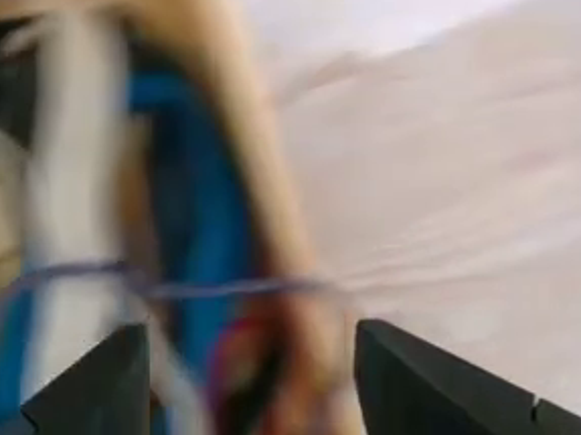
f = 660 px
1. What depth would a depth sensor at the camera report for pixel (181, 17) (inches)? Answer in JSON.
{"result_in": 6.3}
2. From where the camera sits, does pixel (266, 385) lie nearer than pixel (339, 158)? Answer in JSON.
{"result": true}
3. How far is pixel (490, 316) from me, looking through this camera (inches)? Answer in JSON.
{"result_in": 8.3}
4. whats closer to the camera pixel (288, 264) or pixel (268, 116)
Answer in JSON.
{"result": "pixel (288, 264)"}
